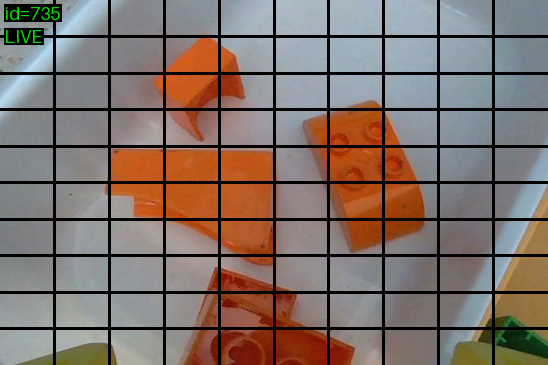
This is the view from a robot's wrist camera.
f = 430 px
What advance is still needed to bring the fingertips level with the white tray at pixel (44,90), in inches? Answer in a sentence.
The remaining forward travel before the fingers are even with the white tray at pixel (44,90) is 3.4 in.
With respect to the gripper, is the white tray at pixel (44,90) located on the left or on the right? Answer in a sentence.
The white tray at pixel (44,90) lies to the gripper's left.
